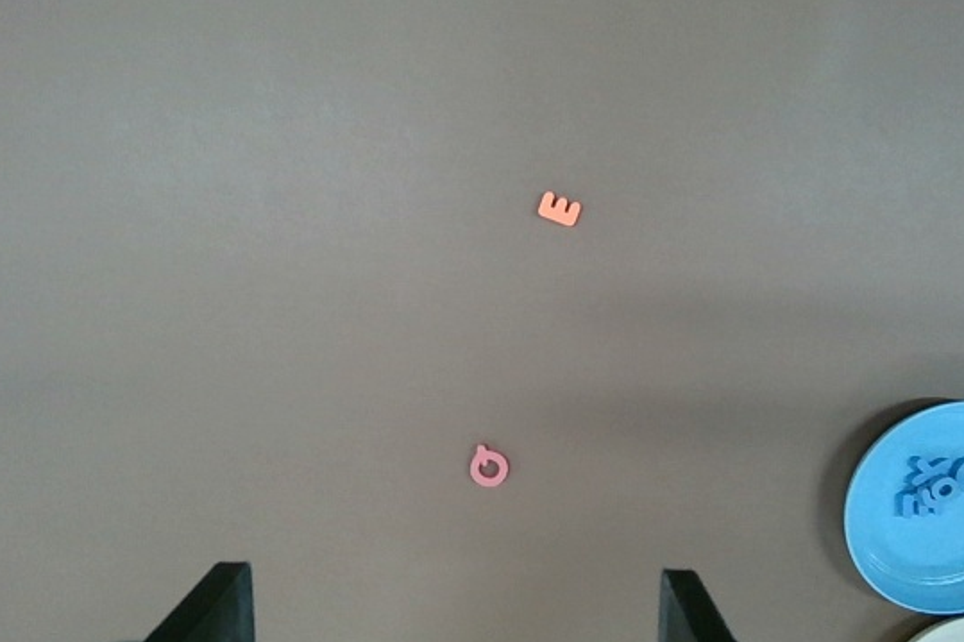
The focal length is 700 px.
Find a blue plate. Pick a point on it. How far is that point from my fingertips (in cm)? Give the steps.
Where the fingertips would meet: at (457, 602), depth ≈ 16.4 cm
Blue plate: at (957, 494), depth ≈ 62.1 cm
Forward = object depth - fingertip depth = 62.1 - 16.4 = 45.7 cm
Right of the fingertips ≈ 42.3 cm
Down from the fingertips ≈ 7.7 cm
Distance = √(forward² + right² + down²) = √(45.7² + 42.3² + 7.7²) = 62.7 cm
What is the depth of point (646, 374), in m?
0.605
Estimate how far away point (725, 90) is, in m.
0.566
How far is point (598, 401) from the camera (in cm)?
60.9
